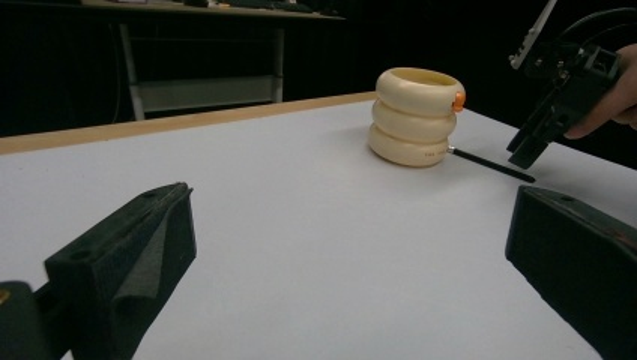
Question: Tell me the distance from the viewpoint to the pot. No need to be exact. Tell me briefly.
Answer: About 36 cm from the camera.

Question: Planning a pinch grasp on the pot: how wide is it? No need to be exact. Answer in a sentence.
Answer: It's about 9 cm across.

